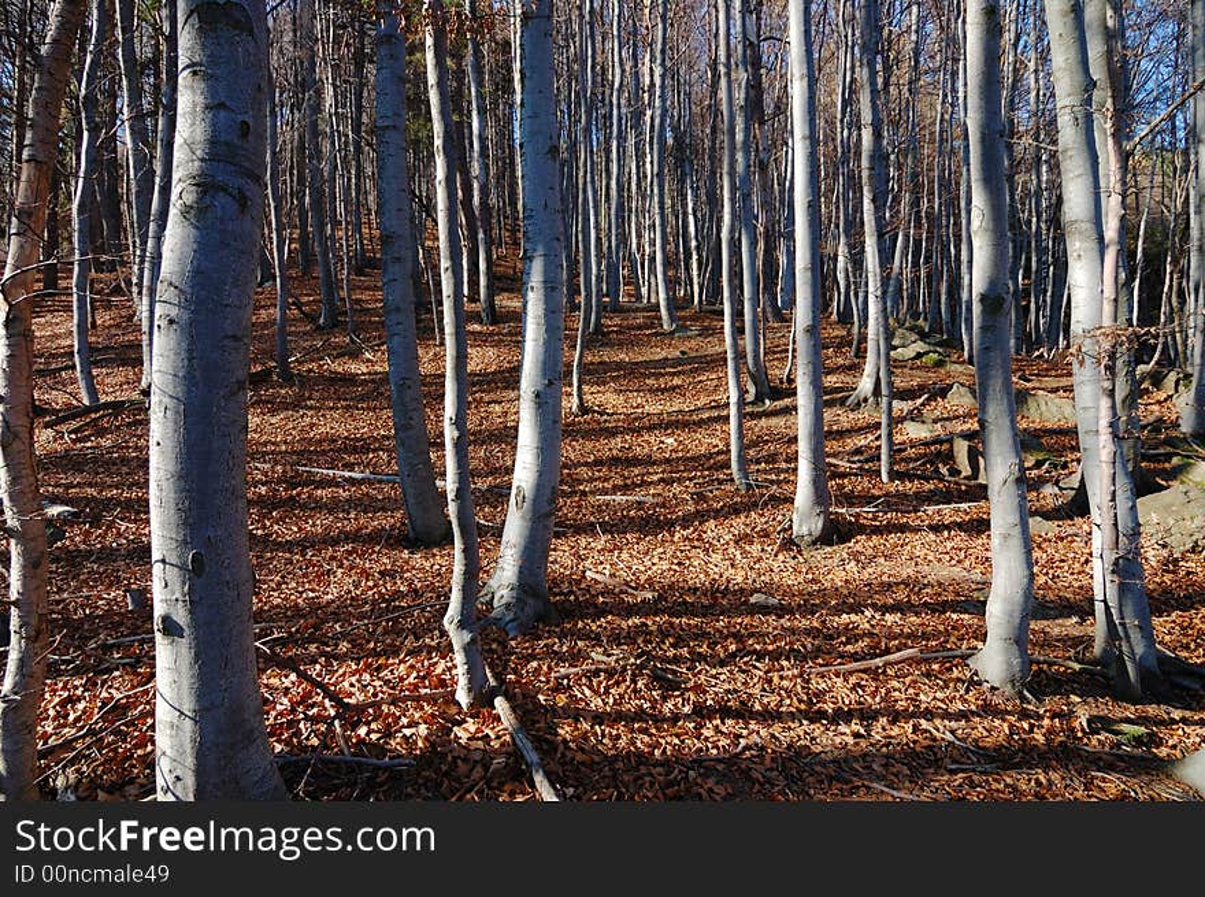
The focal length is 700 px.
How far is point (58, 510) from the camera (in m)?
7.375
